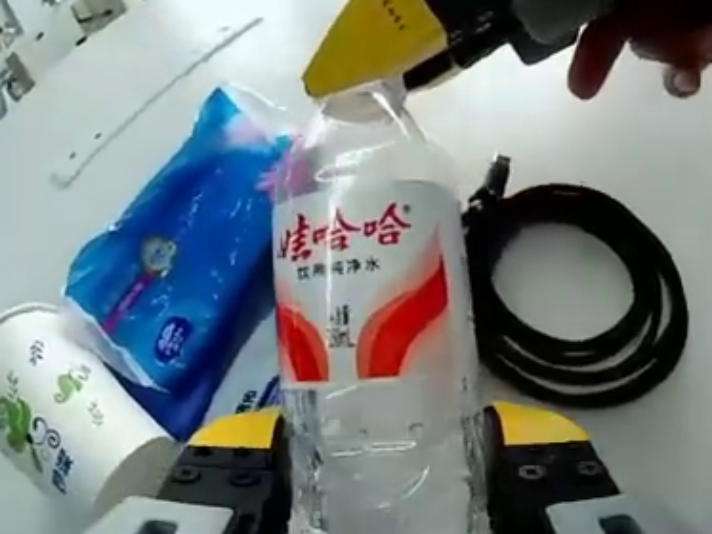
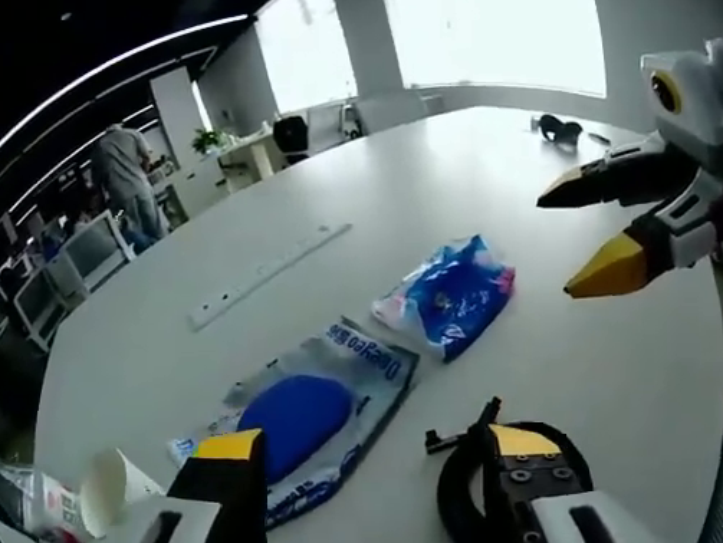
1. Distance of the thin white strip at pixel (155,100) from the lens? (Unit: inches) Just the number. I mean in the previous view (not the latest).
13.5
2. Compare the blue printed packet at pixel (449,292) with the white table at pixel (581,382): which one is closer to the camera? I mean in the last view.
white table
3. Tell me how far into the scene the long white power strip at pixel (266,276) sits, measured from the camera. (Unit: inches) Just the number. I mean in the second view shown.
16.8
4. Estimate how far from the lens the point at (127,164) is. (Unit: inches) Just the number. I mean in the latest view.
69.8
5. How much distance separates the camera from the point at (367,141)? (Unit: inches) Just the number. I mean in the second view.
42.4
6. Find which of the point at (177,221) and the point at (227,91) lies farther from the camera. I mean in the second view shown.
point at (227,91)
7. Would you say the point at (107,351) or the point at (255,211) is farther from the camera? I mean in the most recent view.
point at (255,211)
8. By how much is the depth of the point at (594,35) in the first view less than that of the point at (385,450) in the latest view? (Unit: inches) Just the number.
3.4
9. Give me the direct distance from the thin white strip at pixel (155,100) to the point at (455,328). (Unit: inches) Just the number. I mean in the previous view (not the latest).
14.9
